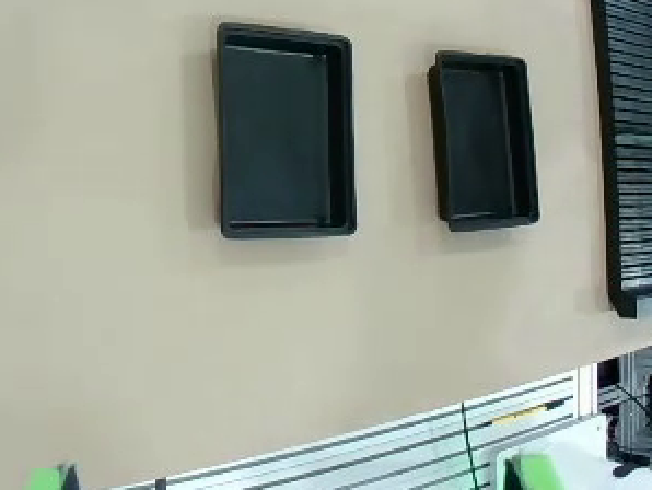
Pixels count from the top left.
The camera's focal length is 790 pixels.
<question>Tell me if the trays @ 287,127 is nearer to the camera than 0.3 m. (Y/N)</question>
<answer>N</answer>
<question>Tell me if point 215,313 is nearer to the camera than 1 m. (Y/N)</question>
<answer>Y</answer>
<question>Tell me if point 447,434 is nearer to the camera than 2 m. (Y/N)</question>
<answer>Y</answer>
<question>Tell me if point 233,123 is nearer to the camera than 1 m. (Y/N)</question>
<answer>Y</answer>
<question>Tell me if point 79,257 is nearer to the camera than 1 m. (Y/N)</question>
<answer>Y</answer>
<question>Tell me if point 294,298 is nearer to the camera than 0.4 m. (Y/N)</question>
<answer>N</answer>
